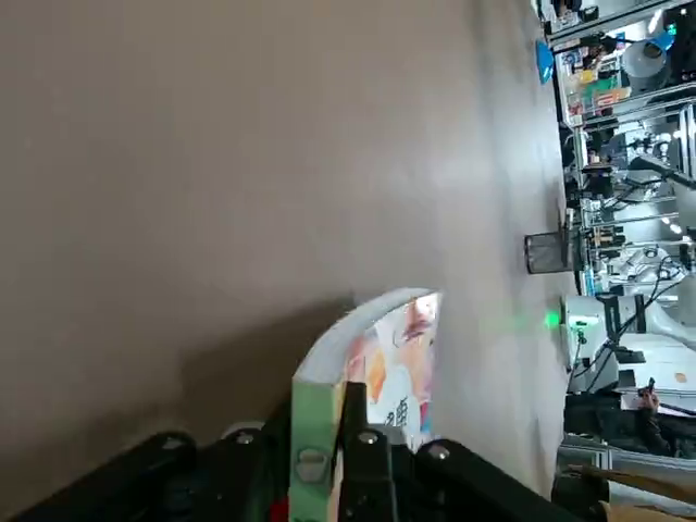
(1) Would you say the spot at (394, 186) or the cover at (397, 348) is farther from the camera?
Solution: The spot at (394, 186)
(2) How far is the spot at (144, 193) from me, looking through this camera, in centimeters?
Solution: About 14.9 cm
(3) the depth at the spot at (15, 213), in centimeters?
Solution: About 11.6 cm
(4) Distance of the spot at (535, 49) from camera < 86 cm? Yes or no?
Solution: No
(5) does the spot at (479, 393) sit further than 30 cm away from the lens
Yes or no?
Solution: Yes
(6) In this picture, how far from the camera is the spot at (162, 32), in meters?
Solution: About 0.161 m
